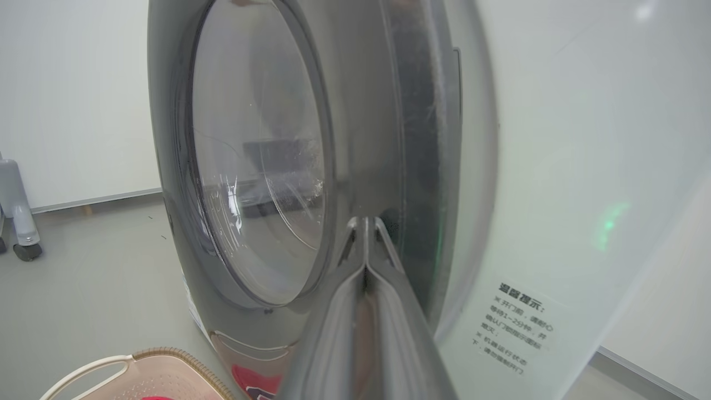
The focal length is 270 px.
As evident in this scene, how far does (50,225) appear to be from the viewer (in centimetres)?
97.6

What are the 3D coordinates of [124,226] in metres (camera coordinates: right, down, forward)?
(-0.895, 0.013, 1.042)

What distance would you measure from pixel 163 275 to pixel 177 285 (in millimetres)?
79

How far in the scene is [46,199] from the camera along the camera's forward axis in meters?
0.801

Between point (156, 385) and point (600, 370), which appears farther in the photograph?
point (600, 370)

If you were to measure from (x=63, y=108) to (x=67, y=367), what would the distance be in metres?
0.756

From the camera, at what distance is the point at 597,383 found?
0.610 metres

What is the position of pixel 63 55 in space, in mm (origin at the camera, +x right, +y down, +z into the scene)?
(-858, -497, 747)

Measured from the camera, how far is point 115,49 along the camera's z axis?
2.718 ft

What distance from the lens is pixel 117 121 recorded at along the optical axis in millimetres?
885

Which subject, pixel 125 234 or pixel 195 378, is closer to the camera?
pixel 195 378

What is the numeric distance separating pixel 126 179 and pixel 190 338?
68.8 centimetres

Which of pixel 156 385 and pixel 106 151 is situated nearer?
pixel 156 385

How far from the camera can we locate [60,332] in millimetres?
589

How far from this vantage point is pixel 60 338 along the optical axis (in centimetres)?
57.8

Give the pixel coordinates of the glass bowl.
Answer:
(255, 155)

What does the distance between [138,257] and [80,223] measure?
401 millimetres

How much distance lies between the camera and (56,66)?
741 mm
